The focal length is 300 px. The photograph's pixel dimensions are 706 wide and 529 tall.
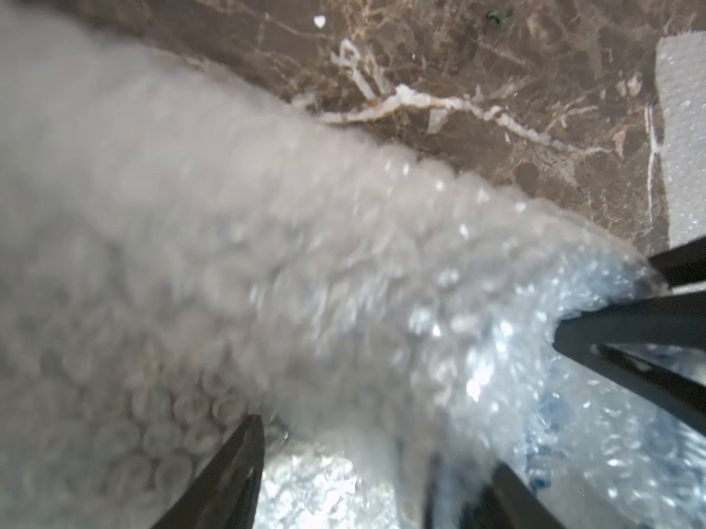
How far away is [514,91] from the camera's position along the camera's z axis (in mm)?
140

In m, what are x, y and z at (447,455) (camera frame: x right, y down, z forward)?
(0.030, 0.058, 0.095)

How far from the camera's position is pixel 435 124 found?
0.404ft

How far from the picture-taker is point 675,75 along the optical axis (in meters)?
0.20

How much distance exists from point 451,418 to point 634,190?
0.19 m

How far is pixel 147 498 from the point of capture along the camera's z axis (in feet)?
0.27

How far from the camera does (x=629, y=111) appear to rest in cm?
17.9

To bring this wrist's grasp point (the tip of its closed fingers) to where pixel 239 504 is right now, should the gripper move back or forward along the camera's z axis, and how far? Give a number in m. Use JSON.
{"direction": "back", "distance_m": 0.018}

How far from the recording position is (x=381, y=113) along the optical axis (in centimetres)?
11.3

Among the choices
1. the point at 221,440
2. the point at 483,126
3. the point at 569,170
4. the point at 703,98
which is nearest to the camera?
the point at 221,440

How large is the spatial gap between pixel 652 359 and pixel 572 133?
112 mm

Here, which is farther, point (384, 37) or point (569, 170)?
point (569, 170)

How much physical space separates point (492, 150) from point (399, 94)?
5.3cm

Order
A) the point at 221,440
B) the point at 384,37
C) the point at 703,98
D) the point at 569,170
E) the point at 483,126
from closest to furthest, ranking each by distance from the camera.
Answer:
the point at 221,440, the point at 384,37, the point at 483,126, the point at 569,170, the point at 703,98

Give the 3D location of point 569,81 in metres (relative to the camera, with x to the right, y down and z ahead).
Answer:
(0.114, -0.090, 0.156)

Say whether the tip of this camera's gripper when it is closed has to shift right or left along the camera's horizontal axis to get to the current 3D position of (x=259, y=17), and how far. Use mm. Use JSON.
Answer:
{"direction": "left", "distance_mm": 30}

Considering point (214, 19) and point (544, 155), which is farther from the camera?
point (544, 155)

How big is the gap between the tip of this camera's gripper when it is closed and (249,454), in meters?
0.03

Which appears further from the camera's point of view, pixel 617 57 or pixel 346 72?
pixel 617 57

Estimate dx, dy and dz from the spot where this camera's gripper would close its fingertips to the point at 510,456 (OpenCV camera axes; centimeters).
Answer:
(5.9, 1.7, 1.6)

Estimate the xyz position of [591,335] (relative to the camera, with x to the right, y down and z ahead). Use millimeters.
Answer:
(84, 24, 104)

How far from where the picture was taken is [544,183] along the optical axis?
152mm

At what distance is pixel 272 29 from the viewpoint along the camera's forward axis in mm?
95

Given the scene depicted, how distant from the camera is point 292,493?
0.09 meters

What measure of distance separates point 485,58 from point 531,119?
0.04 m

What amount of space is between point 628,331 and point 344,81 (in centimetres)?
12.1
